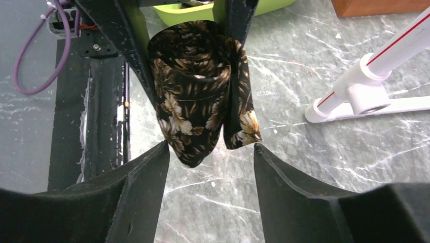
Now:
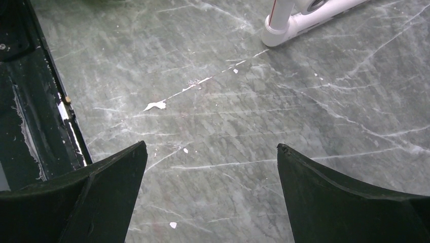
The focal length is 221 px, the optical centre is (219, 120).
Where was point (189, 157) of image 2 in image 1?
[214, 191]
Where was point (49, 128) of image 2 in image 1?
[104, 123]
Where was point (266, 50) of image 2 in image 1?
[305, 123]
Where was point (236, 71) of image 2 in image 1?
[275, 131]
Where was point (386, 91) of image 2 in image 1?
hidden
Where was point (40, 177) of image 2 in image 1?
[80, 162]
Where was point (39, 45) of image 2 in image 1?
[121, 54]
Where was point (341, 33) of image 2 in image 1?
[369, 130]
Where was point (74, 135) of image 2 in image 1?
[121, 137]
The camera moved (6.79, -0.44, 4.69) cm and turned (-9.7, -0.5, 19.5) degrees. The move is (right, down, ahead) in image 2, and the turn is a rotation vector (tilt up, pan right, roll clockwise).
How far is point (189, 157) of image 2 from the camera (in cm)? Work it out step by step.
In image 1: (214, 191)
Lens distortion: small
With the camera's turn undone = (214, 191) rotated by (9.7, 0.5, -19.5) degrees = (233, 150)
Disparity in x = 233 - 189 = 44 px
Pixels from centre = 233 - 219 = 14 px
Depth = (focal length * move right - pixels from centre * move ahead) / disparity = (221 * 6.79 - 14 * 4.69) / 44 = (1500.59 - 65.66) / 44 = 1434.93 / 44 = 32.6 cm
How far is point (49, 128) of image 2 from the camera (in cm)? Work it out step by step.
In image 1: (104, 123)
Lens distortion: small
With the camera's turn undone = (104, 123) rotated by (9.7, 0.5, -19.5) degrees = (108, 124)
Disparity in x = 108 - 49 = 59 px
Pixels from centre = 108 - 219 = -111 px
Depth = (focal length * move right - pixels from centre * move ahead) / disparity = (221 * 6.79 - (-111) * 4.69) / 59 = (1500.59 - (-520.59)) / 59 = 2021.18 / 59 = 34.3 cm
